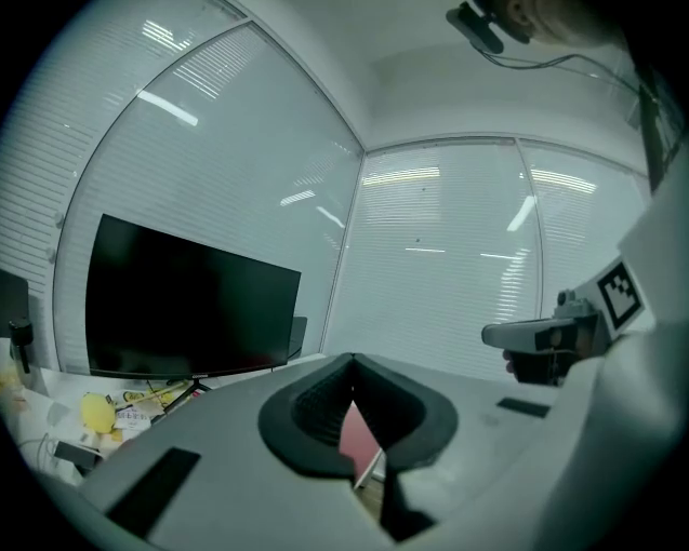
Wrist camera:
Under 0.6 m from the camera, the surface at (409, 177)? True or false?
false
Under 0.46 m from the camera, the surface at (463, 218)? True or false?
false
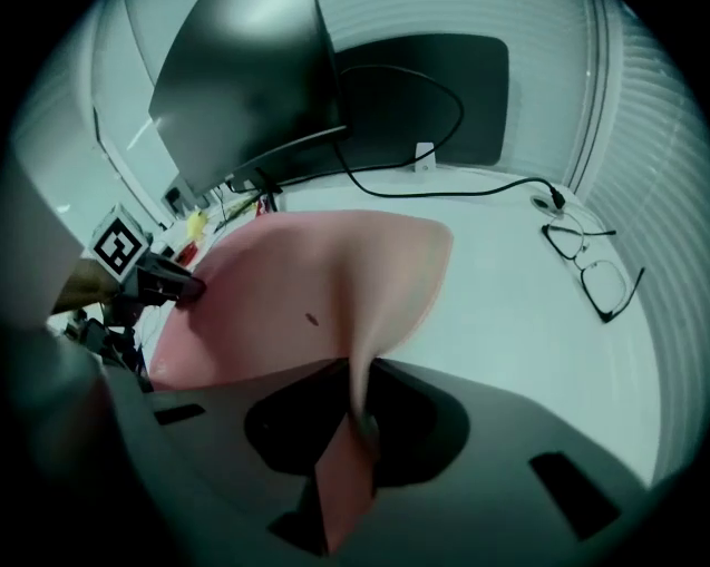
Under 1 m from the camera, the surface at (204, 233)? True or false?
true
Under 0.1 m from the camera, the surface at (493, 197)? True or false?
false
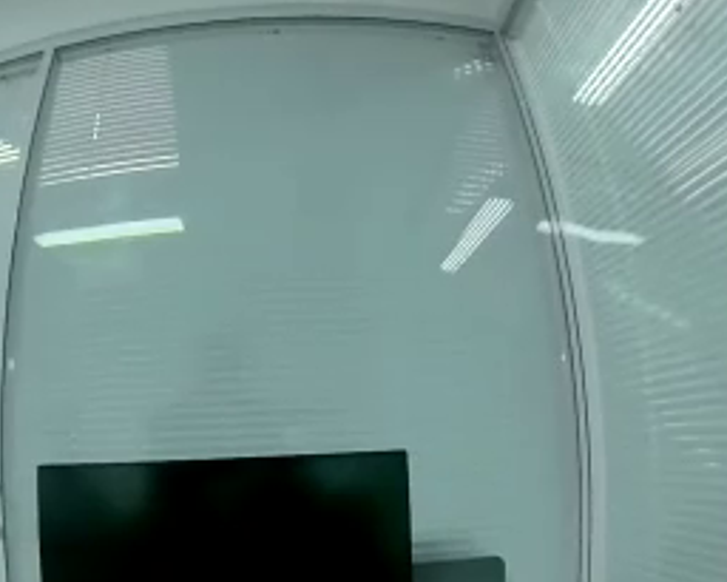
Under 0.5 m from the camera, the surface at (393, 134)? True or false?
false
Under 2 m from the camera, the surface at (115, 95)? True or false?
true
